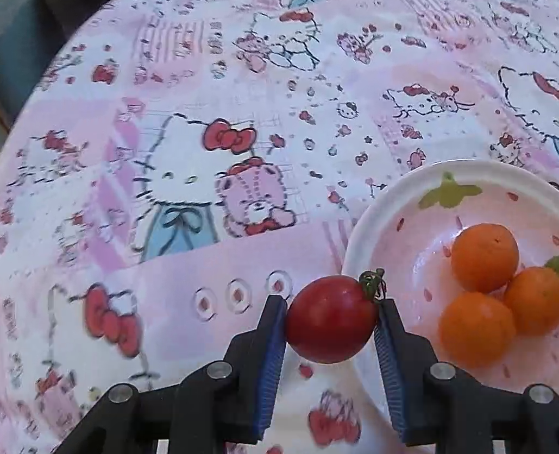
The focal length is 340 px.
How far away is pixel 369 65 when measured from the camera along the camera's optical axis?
0.284m

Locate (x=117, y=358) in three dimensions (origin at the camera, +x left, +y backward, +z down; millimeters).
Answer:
(96, -167, 75)

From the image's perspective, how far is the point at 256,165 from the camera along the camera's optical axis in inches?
8.77

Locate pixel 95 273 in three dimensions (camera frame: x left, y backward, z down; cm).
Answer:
(11.6, -18.6, 2.9)

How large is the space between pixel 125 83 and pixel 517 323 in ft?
1.185

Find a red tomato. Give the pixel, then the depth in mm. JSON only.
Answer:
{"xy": [330, 326], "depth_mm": 100}

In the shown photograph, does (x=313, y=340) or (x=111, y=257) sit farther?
(x=111, y=257)

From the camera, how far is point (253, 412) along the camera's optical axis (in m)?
0.068

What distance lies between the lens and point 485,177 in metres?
0.199

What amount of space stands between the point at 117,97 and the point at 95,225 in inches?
5.24

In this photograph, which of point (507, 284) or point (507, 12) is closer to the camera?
point (507, 284)

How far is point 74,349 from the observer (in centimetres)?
16.8

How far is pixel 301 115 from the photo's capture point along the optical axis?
251 mm

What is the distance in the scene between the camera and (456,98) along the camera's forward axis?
0.246 m

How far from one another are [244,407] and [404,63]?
1.043 ft

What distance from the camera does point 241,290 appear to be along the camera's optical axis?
0.184 m

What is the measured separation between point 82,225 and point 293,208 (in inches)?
5.69

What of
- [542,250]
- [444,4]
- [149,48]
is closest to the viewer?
[542,250]
